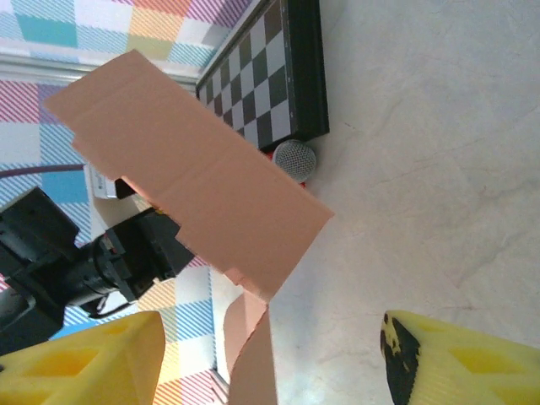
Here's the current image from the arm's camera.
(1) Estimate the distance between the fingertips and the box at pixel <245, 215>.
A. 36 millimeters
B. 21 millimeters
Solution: A. 36 millimeters
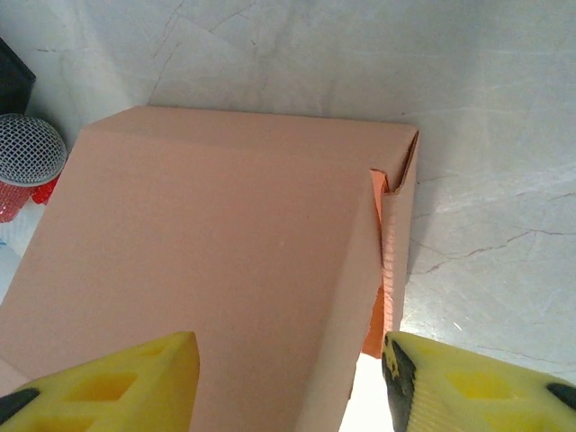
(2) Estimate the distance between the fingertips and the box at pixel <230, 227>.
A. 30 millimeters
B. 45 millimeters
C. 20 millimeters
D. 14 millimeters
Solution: B. 45 millimeters
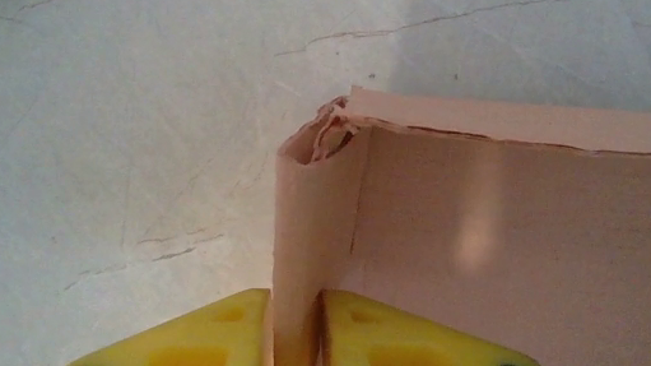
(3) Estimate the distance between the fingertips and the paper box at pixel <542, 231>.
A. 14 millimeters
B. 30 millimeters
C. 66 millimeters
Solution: C. 66 millimeters
